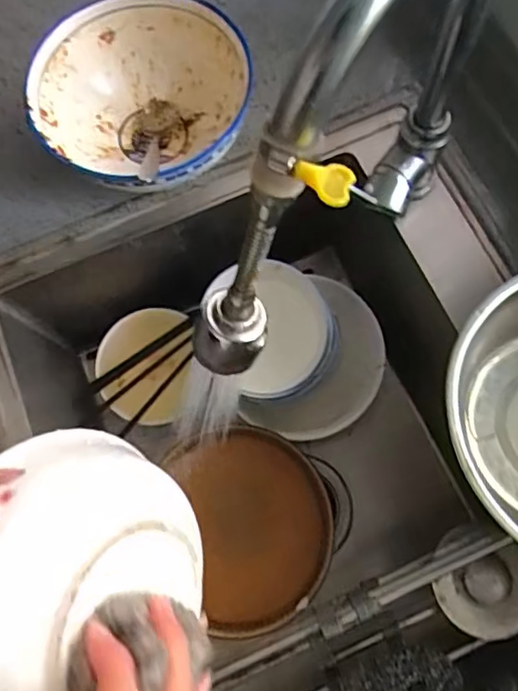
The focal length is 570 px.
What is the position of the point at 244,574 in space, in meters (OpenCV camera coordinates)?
(-0.013, 0.207, 0.539)

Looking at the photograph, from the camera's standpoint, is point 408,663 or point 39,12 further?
point 39,12

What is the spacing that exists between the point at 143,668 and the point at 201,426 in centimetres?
30.9

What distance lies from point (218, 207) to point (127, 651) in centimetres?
37.1

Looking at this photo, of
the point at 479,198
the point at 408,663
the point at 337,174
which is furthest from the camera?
the point at 479,198

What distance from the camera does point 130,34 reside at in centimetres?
50.2

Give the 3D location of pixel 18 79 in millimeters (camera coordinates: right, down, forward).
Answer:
(-246, -272, 565)

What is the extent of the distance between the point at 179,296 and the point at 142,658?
0.416m

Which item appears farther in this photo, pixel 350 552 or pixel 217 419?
pixel 350 552

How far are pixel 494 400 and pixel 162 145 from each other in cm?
36.4

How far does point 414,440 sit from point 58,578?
0.504 meters

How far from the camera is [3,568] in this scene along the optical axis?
25.8cm

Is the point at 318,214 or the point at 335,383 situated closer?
the point at 335,383

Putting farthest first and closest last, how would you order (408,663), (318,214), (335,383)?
(318,214) → (335,383) → (408,663)

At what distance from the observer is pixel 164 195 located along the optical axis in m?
0.519

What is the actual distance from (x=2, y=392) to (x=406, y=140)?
0.394 metres

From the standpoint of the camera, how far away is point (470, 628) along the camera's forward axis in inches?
18.98

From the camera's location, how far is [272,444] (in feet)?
1.826

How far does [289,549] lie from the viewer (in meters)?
0.540

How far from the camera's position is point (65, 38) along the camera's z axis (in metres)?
0.473

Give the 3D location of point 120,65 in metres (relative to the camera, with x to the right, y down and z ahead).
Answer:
(-0.130, -0.263, 0.519)

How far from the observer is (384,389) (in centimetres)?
67.1

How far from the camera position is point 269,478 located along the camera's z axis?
55.6 cm
